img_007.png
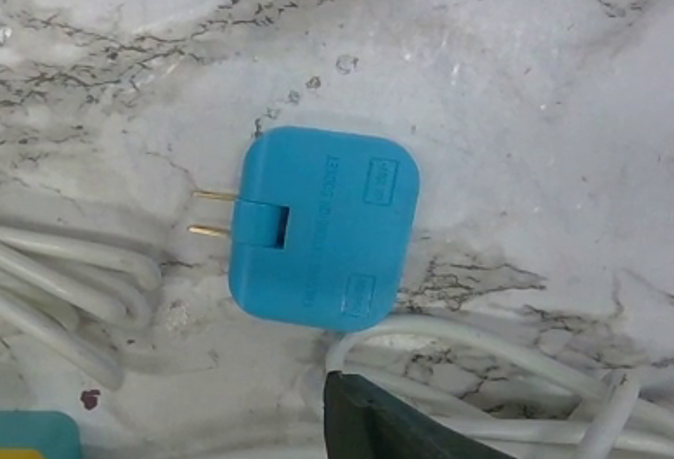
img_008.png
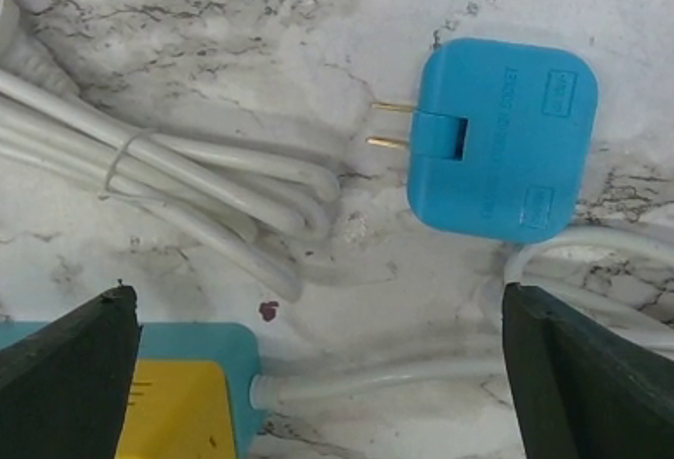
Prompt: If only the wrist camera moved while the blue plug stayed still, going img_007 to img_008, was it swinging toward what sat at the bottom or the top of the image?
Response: The bottom.

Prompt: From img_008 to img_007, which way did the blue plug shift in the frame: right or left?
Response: Left.

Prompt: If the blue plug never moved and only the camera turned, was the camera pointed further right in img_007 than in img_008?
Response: Yes.

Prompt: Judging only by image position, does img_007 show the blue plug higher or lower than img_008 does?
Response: Lower.

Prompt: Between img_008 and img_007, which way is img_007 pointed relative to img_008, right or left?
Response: Right.

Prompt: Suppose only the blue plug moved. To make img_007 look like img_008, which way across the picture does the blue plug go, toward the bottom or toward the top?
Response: Toward the top.

